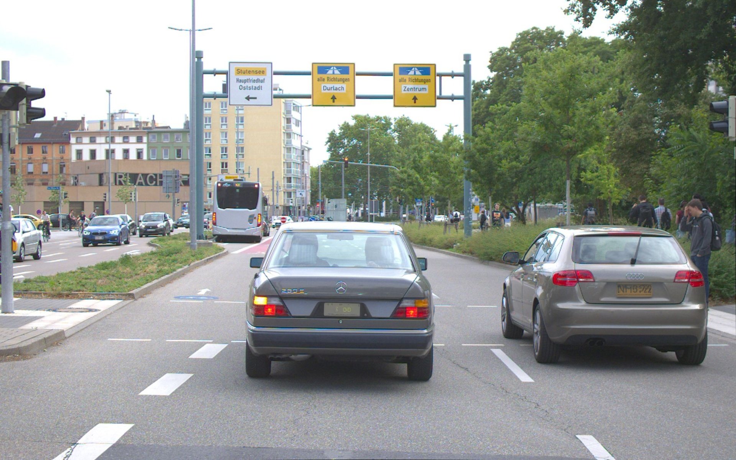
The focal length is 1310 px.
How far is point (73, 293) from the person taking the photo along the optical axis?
2104 centimetres

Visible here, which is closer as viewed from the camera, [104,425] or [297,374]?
[104,425]

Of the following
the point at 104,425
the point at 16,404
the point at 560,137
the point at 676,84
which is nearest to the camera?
the point at 104,425

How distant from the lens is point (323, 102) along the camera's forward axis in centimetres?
5162

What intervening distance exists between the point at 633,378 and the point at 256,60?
40451 mm

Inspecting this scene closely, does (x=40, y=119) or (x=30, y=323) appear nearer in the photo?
(x=30, y=323)

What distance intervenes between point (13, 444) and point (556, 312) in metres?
6.60

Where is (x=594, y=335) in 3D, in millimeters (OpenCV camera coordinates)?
(2188, 1042, 12536)

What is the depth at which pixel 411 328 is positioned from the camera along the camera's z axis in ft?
34.6

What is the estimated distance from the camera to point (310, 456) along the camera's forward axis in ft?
26.7

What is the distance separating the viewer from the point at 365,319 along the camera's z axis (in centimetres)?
1051

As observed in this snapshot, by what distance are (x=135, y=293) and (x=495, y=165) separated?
25.8 m

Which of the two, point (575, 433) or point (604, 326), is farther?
point (604, 326)

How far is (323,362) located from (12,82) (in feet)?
27.5

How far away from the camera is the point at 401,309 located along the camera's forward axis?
1061 cm

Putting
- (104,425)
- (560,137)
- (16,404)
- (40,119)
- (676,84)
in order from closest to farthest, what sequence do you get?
(104,425) → (16,404) → (40,119) → (560,137) → (676,84)

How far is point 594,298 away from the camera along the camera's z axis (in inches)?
499

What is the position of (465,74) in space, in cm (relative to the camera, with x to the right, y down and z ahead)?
(400, -598, 5257)

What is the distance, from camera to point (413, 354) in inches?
414

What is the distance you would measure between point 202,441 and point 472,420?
219 cm

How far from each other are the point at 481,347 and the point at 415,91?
37.9 meters

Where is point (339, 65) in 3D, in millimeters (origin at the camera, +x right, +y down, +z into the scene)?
(-1020, -6286, 52057)

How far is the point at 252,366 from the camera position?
12680 mm
